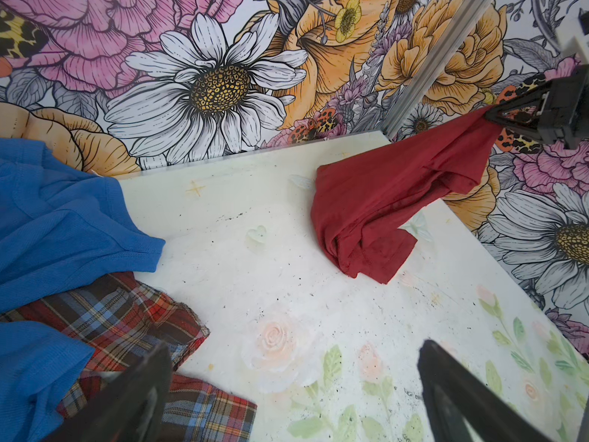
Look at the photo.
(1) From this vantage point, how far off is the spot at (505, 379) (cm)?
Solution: approximately 44 cm
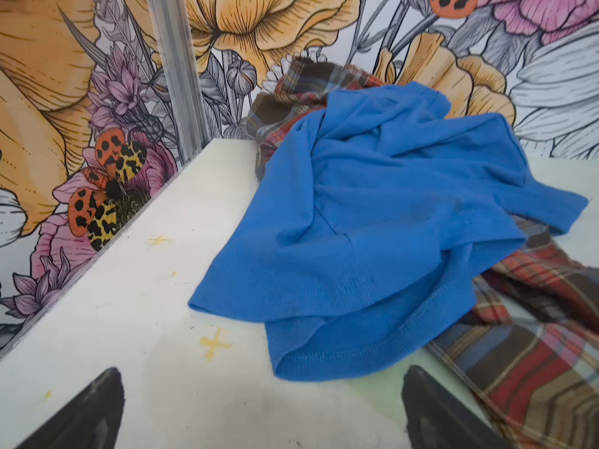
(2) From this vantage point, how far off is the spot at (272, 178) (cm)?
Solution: approximately 29 cm
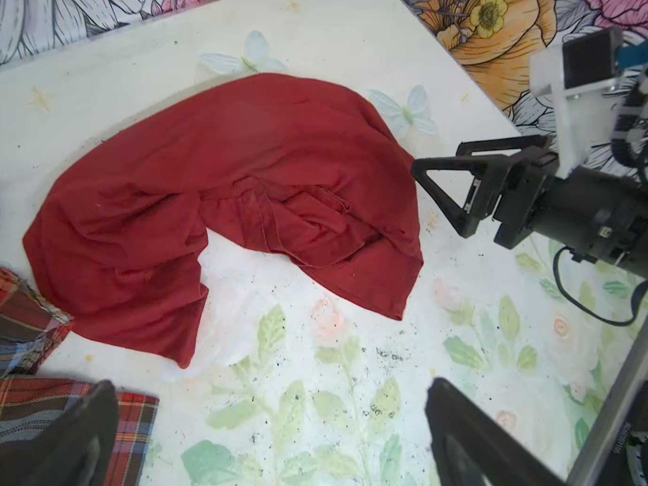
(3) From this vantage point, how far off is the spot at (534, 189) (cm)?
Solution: approximately 26 cm
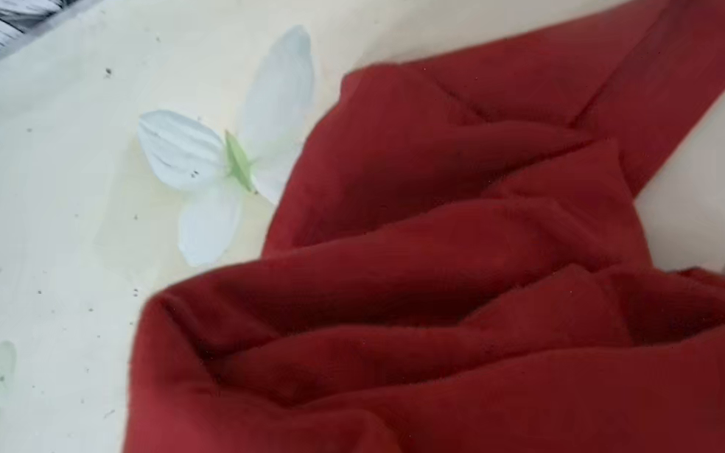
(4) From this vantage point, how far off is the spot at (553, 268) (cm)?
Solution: approximately 14 cm
